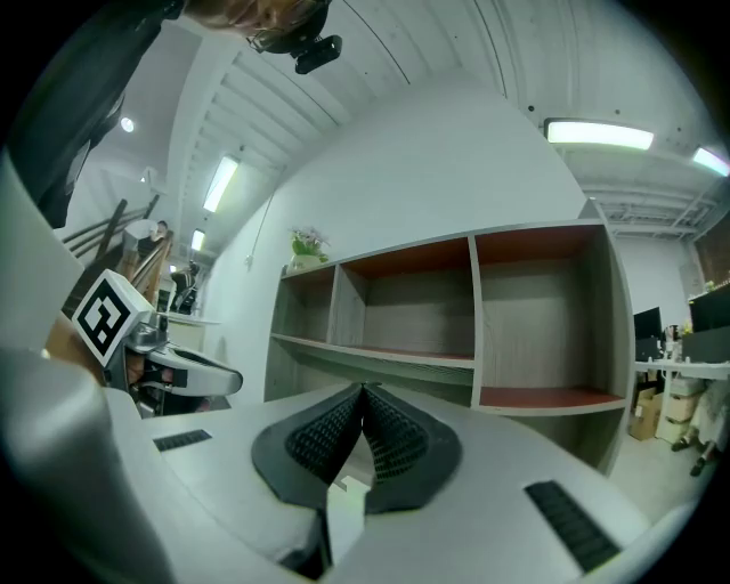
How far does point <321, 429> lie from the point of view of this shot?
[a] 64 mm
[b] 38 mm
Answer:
a
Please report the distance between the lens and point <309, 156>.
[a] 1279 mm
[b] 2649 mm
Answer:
a
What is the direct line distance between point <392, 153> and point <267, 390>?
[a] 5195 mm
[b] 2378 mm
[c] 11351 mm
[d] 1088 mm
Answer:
d
